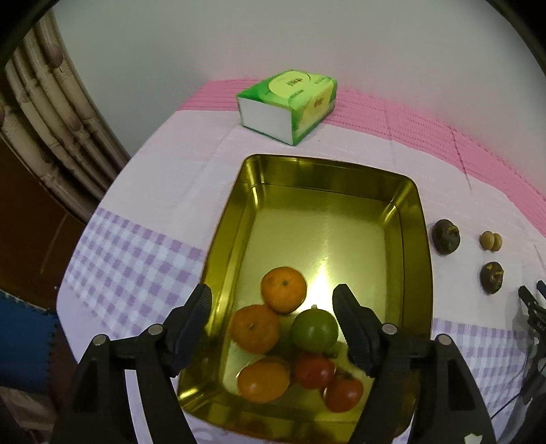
Compare the depth of the green tissue pack at 288,106 and the green fruit at 314,329. Which is farther?
Answer:
the green tissue pack
Is the gold tin at 327,177 less than 14 cm away from where the picture was taken? Yes or no?
Answer:
no
which is deeper pixel 355,276 or pixel 355,321
Answer:
pixel 355,276
Measure the gold tin at 327,177 to the green tissue pack at 288,106, straight line. (in cm)
Answer:
10.3 cm
How far is pixel 393,268 from me, looking through this camera? (in cm)
Answer:
18.3 cm
In this picture, how far from the camera is pixel 224,370? (in cm)
Answer:
15.5 cm
Distance from pixel 224,370 to the green fruit at 314,329? (in cm)
Answer:
9.2 cm
